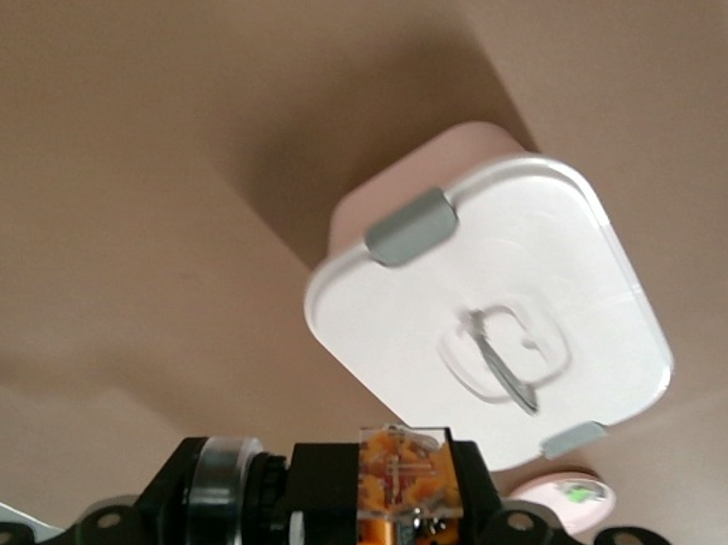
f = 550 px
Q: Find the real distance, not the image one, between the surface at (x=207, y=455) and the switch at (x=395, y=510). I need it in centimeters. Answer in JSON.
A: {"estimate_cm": 4.9}
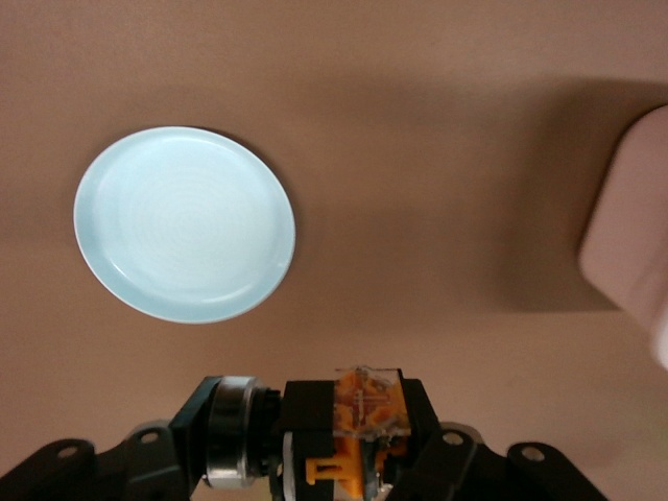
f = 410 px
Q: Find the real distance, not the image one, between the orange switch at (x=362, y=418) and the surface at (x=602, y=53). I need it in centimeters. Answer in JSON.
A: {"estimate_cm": 40.2}
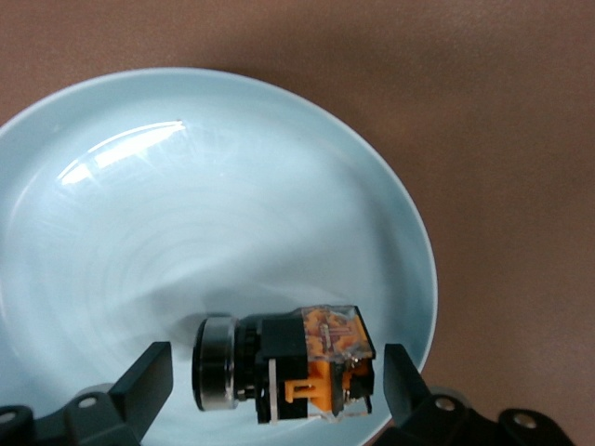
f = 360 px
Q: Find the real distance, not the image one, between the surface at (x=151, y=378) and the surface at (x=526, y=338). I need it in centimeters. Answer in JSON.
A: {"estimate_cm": 16.6}
